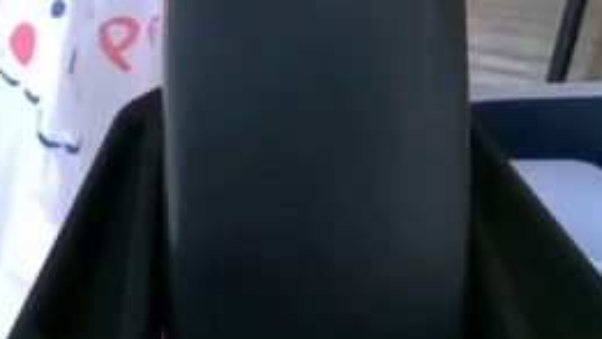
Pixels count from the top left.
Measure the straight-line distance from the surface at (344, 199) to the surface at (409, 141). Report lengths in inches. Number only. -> 0.4
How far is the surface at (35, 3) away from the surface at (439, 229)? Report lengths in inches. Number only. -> 5.7
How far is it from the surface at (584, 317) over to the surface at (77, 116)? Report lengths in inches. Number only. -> 5.7
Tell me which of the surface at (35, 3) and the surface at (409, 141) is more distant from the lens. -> surface at (35, 3)
